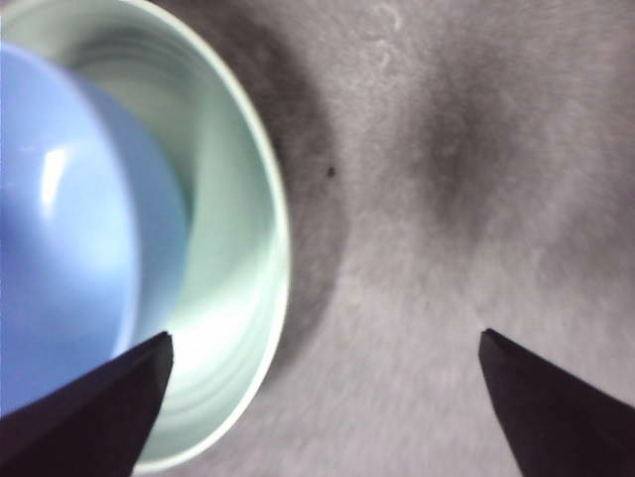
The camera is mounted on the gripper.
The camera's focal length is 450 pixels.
Which is closer to where the photo was taken from, the spot at pixel column 263, row 90 or the spot at pixel column 539, row 360?
1: the spot at pixel column 539, row 360
2: the spot at pixel column 263, row 90
=> 1: the spot at pixel column 539, row 360
How far away does the spot at pixel column 188, row 251 sit from the point where this was shot?
1: 0.197m
2: 0.105m
=> 1: 0.197m
With the spot at pixel column 561, row 26 as zero, what's the depth of the spot at pixel column 166, row 85?
1: 0.081m
2: 0.051m
=> 2: 0.051m
